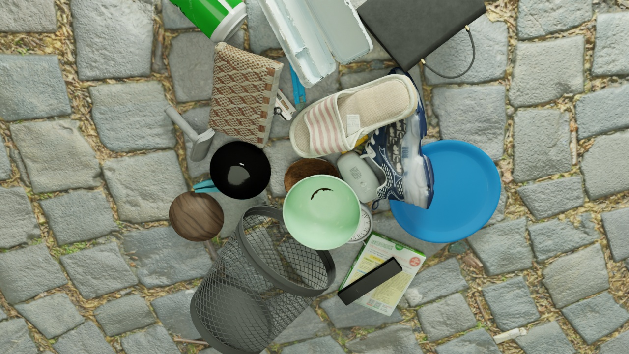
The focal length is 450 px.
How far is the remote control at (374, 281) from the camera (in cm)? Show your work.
Opposite edges: (341, 299), (398, 263)
Real span parallel to the image plane ≈ 14.8 cm
Span in pixels = √((398 − 341)² + (299 − 263)²) = 67 px
Distance from the camera = focal length × real span ÷ span in pixels = 450 × 14.8 ÷ 67 = 99.4 cm
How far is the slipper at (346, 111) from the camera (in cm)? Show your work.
Opposite edges: (289, 139), (417, 91)
Real span parallel to the image plane ≈ 24.9 cm
Span in pixels = √((417 − 289)² + (139 − 91)²) = 137 px
Distance from the camera = focal length × real span ÷ span in pixels = 450 × 24.9 ÷ 137 = 81.8 cm
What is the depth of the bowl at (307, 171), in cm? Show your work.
Opposite edges: (283, 182), (336, 168)
Real span parallel to the image plane ≈ 11.2 cm
Span in pixels = √((336 − 283)² + (182 − 168)²) = 55 px
Distance from the camera = focal length × real span ÷ span in pixels = 450 × 11.2 ÷ 55 = 91.6 cm
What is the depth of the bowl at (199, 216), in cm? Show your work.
Opposite edges: (168, 216), (224, 216)
Real span parallel to the image plane ≈ 11.8 cm
Span in pixels = 224 − 168 = 56 px
Distance from the camera = focal length × real span ÷ span in pixels = 450 × 11.8 ÷ 56 = 94.8 cm
